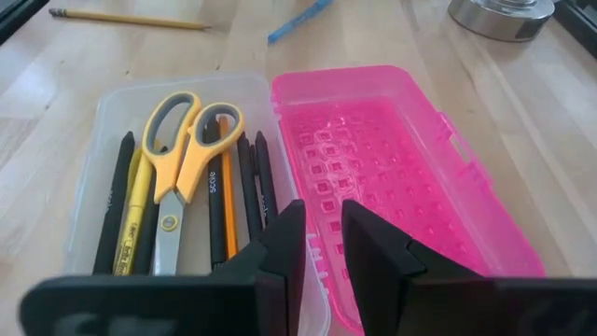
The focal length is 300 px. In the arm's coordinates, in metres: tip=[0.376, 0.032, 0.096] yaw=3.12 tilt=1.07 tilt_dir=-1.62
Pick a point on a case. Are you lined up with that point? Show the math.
Case: pixel (102, 140)
Going straight down, the gripper lands at: (307, 292)
Offset right in the picture ~ -0.167 m
Offset up in the picture ~ 0.120 m
Picture right, in the arm's axes = (cos(yaw), sin(yaw)) = (cos(3.12), sin(3.12)) = (-1.000, 0.022)
Picture up, in the arm's axes = (-sin(yaw), cos(yaw)) = (-0.022, -1.000)
Move = offset right * picture right + offset up * picture up = -0.167 * (-1.000, 0.022) + 0.120 * (-0.022, -1.000) = (0.164, -0.124) m
Target = tip + move = (0.376, 0.032) + (0.164, -0.124) = (0.540, -0.092) m
Length of the move = sqrt(0.164**2 + (-0.124)**2) = 0.206 m
Lined up (within 0.02 m)? 0.206 >= 0.02, so no
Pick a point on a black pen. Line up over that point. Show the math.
Black pen: pixel (215, 207)
Going straight down, the gripper lands at: (307, 292)
Offset right in the picture ~ -0.063 m
Offset up in the picture ~ 0.059 m
Picture right, in the arm's axes = (cos(yaw), sin(yaw)) = (cos(3.12), sin(3.12)) = (-1.000, 0.022)
Picture up, in the arm's axes = (-sin(yaw), cos(yaw)) = (-0.022, -1.000)
Move = offset right * picture right + offset up * picture up = -0.063 * (-1.000, 0.022) + 0.059 * (-0.022, -1.000) = (0.062, -0.060) m
Target = tip + move = (0.376, 0.032) + (0.062, -0.060) = (0.438, -0.028) m
Length of the move = sqrt(0.062**2 + (-0.060)**2) = 0.086 m
Already lined up (within 0.02 m)? 0.086 >= 0.02, so no
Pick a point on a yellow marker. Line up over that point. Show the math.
Yellow marker: pixel (130, 232)
Going straight down, the gripper lands at: (307, 292)
Offset right in the picture ~ -0.114 m
Offset up in the picture ~ 0.037 m
Picture right, in the arm's axes = (cos(yaw), sin(yaw)) = (cos(3.12), sin(3.12)) = (-1.000, 0.022)
Picture up, in the arm's axes = (-sin(yaw), cos(yaw)) = (-0.022, -1.000)
Move = offset right * picture right + offset up * picture up = -0.114 * (-1.000, 0.022) + 0.037 * (-0.022, -1.000) = (0.113, -0.040) m
Target = tip + move = (0.376, 0.032) + (0.113, -0.040) = (0.489, -0.008) m
Length of the move = sqrt(0.113**2 + (-0.040)**2) = 0.120 m
Already lined up (within 0.02 m)? 0.120 >= 0.02, so no
